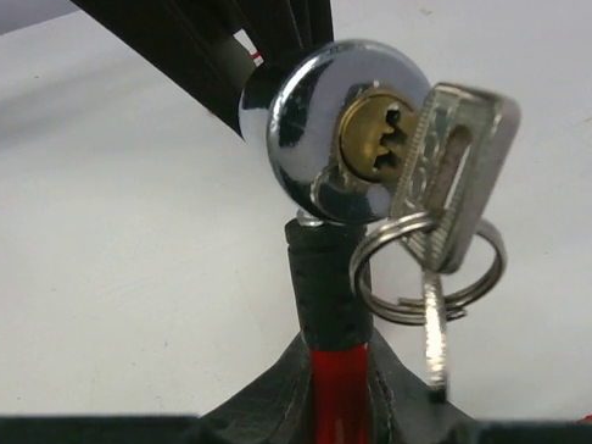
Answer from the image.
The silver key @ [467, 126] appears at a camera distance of 7 cm.
